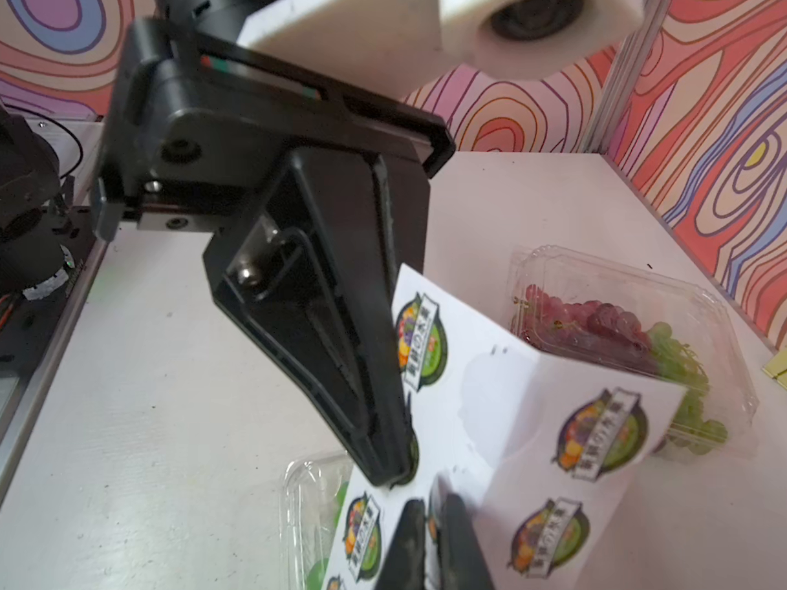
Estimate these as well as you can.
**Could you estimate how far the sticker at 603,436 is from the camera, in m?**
Roughly 0.088 m.

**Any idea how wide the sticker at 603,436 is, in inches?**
Roughly 0.8 in.

